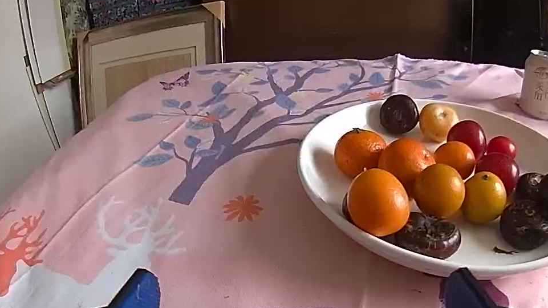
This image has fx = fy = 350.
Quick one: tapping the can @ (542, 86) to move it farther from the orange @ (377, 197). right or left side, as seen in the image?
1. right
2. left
2.
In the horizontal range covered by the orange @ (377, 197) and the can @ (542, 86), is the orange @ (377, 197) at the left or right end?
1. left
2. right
1.
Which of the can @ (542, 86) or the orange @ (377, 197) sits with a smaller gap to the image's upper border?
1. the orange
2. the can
2.
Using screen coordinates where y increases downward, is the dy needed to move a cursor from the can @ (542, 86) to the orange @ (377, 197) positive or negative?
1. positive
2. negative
1.
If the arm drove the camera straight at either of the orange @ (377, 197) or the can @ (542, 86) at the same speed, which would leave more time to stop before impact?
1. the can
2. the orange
1.
